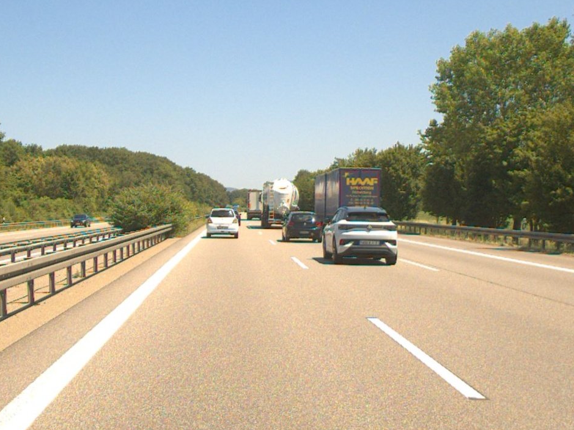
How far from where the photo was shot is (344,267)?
86.1 feet

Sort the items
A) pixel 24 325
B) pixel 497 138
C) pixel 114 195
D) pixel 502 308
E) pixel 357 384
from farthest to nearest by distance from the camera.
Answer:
pixel 497 138, pixel 114 195, pixel 502 308, pixel 24 325, pixel 357 384

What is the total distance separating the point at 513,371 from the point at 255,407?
3063 mm

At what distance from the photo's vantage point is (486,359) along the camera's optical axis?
33.8ft

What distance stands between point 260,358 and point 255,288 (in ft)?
29.0

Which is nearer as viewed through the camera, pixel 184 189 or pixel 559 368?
pixel 559 368

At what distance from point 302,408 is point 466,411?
49.5 inches

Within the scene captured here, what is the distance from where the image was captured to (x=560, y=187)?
5082cm

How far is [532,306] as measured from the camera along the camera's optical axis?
1619 centimetres

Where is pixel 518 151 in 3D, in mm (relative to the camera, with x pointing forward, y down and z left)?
(62963, -3850, -14609)

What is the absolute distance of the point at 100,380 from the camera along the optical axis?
8.75 m

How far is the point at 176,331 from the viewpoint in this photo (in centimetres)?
1229

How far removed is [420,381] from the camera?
891 centimetres

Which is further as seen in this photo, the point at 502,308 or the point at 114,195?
the point at 114,195

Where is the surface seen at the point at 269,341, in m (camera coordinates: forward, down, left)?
(11.39, 1.40, 0.21)

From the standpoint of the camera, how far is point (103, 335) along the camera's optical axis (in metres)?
11.8

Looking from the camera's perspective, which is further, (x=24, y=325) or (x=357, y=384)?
(x=24, y=325)

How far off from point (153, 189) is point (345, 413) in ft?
145

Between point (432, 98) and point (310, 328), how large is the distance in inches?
2291

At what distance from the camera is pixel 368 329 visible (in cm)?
1273

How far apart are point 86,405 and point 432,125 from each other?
221 ft

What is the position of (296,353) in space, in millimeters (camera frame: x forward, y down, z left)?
(10546, 1404, -96)

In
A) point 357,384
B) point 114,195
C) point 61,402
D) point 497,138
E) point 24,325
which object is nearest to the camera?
point 61,402
